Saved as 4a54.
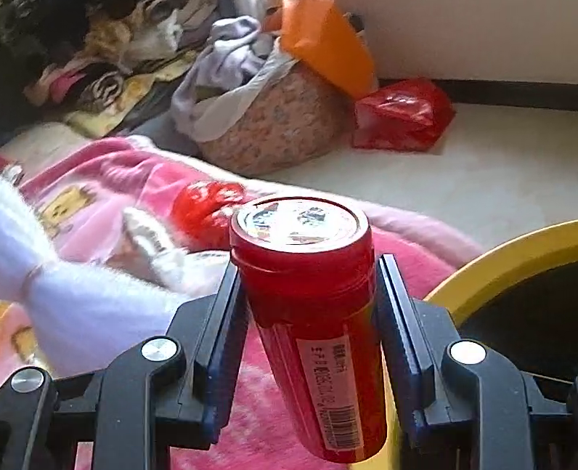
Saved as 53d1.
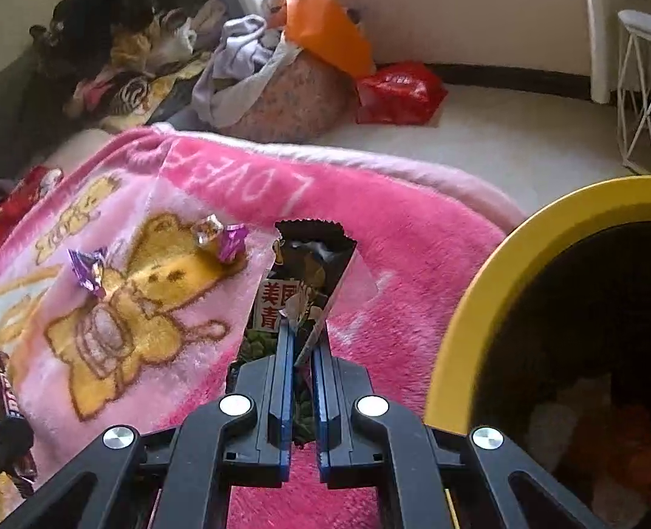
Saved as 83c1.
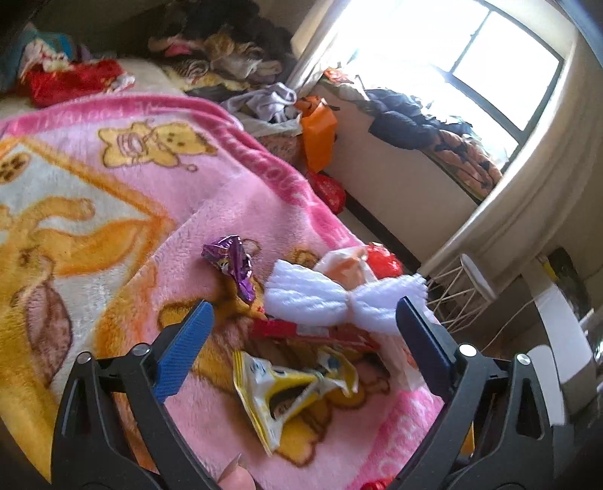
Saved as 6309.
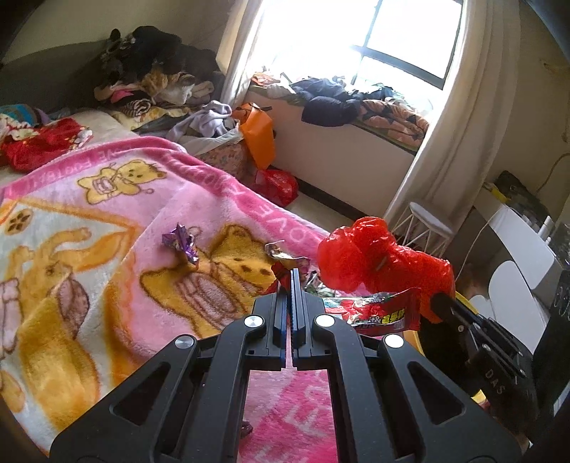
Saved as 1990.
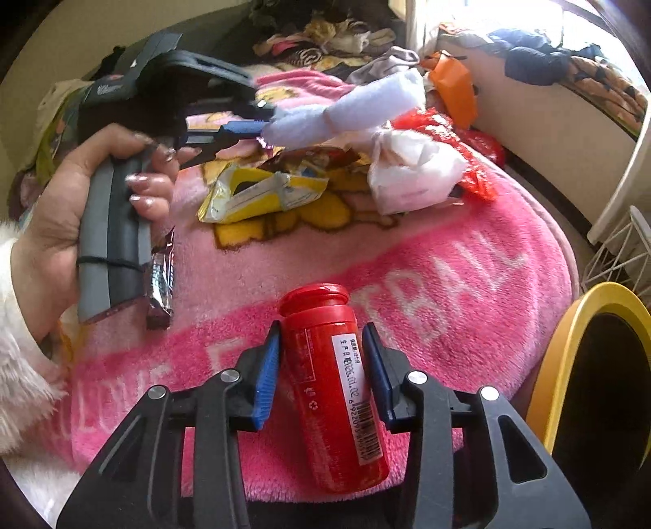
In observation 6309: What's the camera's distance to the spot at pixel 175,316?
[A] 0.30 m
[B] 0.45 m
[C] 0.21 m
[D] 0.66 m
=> [C]
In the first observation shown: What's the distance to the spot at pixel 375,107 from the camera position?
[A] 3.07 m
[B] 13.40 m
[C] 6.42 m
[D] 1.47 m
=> [D]
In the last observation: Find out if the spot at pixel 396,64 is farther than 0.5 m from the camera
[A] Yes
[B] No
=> [A]
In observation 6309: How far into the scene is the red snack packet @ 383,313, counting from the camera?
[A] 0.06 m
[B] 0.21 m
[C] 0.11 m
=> [C]
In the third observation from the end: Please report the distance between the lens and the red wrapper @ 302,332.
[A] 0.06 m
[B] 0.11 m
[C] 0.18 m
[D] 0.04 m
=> [C]
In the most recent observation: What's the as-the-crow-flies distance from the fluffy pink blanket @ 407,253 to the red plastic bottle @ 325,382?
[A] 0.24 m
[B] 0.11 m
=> [B]
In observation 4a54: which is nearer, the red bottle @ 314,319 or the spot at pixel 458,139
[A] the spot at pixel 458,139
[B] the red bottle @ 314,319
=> [B]
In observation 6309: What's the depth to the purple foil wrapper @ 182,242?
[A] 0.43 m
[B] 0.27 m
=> [B]
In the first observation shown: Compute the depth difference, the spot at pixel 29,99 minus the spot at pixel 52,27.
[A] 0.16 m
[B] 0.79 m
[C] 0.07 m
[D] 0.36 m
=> [D]
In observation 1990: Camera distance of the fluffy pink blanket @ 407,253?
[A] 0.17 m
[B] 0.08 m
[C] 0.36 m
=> [A]
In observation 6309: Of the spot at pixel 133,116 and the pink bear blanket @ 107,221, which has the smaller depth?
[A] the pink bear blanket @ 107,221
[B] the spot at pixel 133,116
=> [A]
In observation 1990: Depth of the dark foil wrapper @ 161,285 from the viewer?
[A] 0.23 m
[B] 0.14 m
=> [B]
